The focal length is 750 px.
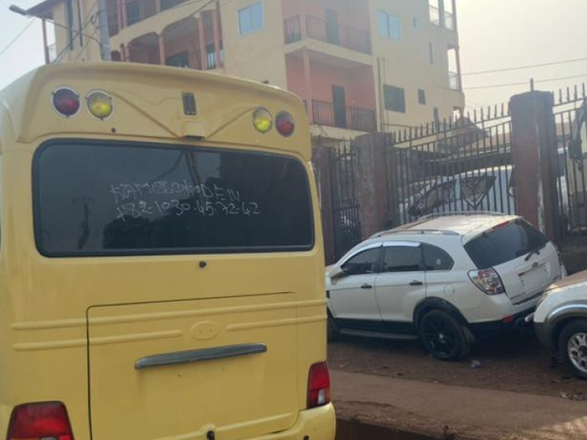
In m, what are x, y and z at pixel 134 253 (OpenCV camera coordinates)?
(-0.91, 0.20, 4.29)

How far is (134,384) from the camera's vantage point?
4.16 m

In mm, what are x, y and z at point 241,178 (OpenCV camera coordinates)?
(-334, -267, 4872)

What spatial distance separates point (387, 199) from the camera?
1462 cm

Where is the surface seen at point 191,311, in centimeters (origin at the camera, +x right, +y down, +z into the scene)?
(-61, 55, 443)

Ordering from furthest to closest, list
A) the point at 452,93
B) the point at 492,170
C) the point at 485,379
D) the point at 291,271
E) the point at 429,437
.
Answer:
the point at 452,93 > the point at 492,170 > the point at 485,379 > the point at 429,437 > the point at 291,271

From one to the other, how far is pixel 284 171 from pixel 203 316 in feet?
3.96

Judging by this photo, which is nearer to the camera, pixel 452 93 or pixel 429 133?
pixel 429 133

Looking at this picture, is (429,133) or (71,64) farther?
(429,133)

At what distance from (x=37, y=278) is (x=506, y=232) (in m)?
7.05

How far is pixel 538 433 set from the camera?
6275 mm

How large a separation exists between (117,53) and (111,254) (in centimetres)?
3779

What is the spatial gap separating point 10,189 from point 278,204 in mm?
1744

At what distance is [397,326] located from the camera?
34.2 ft

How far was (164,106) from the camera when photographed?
4551mm

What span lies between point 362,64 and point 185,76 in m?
32.6

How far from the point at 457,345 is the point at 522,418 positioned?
2870mm

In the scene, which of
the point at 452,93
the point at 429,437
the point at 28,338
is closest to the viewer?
the point at 28,338

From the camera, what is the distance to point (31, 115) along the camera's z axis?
161 inches

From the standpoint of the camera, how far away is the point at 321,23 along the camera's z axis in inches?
1359

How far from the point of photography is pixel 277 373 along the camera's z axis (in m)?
4.79

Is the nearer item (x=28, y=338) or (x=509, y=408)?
(x=28, y=338)

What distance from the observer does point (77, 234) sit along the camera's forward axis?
4.14m
